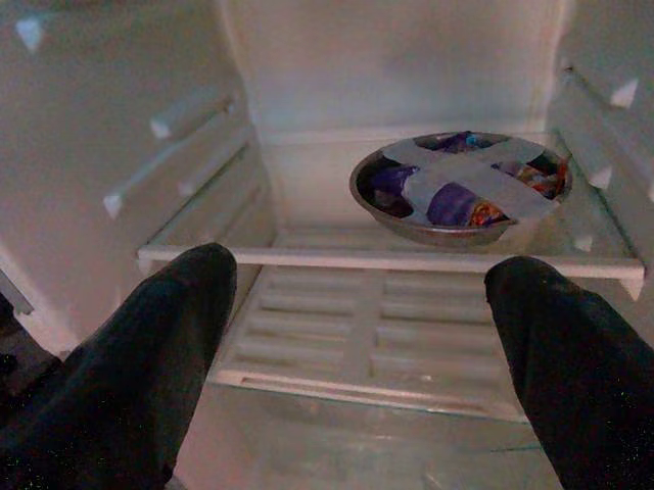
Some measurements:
Depth-wise, the point at x=238, y=58 or the taped bowl @ x=460, y=189: which comes first? Answer in a sentence. It looks like the taped bowl @ x=460, y=189 is nearer.
Which one is farther, camera-wise: the point at x=169, y=218 or the point at x=47, y=326? Answer in a sentence. The point at x=169, y=218 lies farther out.
Work out which of the point at x=328, y=342 and the point at x=638, y=296 is closer to the camera. Answer in a sentence. I'd say the point at x=638, y=296.
Distance of the point at x=288, y=38 from the lens? Answer in a sentence. The depth is 42.7 centimetres.
